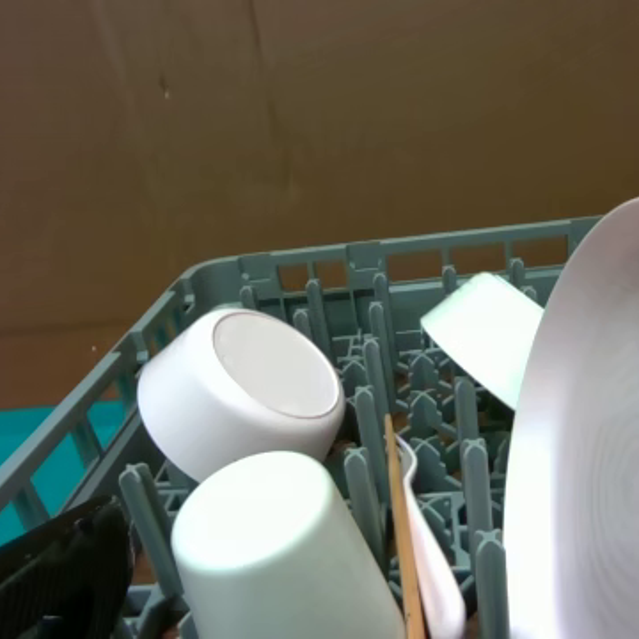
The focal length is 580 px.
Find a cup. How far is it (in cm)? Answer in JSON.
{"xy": [277, 568], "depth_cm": 17.3}
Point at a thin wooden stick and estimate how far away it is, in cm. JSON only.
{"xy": [412, 604], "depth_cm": 23.7}
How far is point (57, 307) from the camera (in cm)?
66.9
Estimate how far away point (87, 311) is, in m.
0.669
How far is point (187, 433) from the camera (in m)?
0.285
